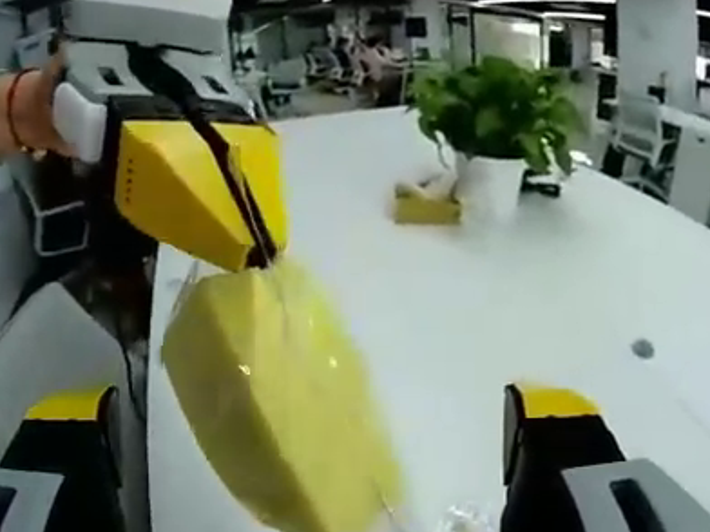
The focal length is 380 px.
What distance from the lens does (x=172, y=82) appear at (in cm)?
12.6

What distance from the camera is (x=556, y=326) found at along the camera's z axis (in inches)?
18.55

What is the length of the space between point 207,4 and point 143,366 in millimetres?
438

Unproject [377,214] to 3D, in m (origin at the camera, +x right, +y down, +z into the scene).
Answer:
(0.047, -0.106, 0.784)

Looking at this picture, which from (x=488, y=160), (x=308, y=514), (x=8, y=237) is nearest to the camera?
(x=308, y=514)

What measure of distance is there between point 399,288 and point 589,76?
508.9cm

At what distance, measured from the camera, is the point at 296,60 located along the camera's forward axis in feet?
16.96

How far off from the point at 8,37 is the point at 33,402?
2.80 meters

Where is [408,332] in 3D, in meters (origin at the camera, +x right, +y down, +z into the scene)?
(0.070, 0.086, 0.487)

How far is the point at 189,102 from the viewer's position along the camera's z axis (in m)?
0.11

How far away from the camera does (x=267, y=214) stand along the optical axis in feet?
0.28

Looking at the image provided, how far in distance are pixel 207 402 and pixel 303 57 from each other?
19.749ft

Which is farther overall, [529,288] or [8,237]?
[8,237]

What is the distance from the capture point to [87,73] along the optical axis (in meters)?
0.10

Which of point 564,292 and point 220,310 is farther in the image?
point 564,292

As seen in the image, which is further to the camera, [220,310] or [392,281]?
[392,281]

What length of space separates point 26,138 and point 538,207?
885 mm

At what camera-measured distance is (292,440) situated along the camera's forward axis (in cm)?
8.7

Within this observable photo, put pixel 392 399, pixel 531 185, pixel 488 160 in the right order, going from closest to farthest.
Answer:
pixel 392 399 < pixel 488 160 < pixel 531 185

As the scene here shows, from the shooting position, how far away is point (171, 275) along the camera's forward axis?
23.69 inches

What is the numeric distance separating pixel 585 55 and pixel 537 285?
543.3 centimetres

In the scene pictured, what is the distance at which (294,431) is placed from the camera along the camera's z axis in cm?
8.8

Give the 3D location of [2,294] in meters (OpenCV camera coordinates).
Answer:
(-1.861, 0.221, 1.400)
